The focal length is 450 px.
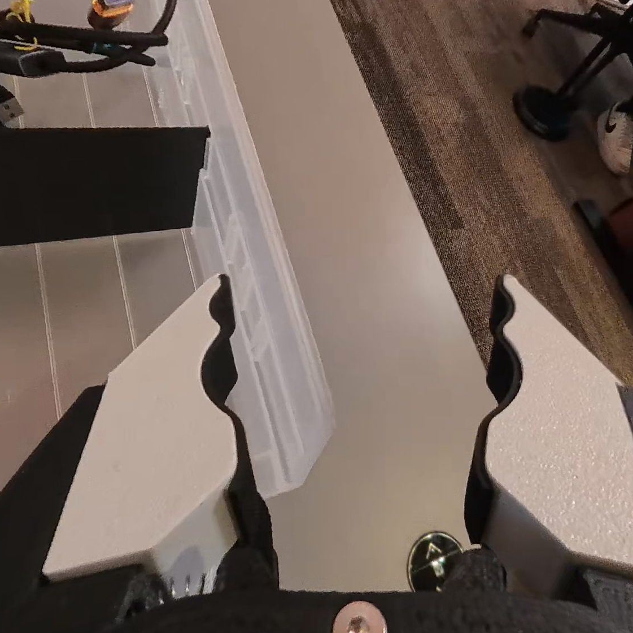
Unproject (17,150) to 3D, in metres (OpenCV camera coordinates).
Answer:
(-0.111, -0.063, 0.186)

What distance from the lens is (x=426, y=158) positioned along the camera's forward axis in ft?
4.460

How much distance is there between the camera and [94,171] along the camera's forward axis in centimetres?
20.6

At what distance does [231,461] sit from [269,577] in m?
0.021

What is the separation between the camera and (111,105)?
0.291 m

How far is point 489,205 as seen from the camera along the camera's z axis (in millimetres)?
1351

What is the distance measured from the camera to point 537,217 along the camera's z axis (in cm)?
138.1

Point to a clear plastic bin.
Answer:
(226, 218)

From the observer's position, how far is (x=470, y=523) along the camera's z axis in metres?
0.080

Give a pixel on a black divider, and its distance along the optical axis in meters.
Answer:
[9, 184], 0.200 meters

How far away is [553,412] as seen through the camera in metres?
0.079

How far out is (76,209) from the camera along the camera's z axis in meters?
0.224

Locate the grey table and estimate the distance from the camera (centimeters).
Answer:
[349,184], 31.1 centimeters

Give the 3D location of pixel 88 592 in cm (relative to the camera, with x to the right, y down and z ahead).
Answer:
(-2.8, 3.5, 6.1)
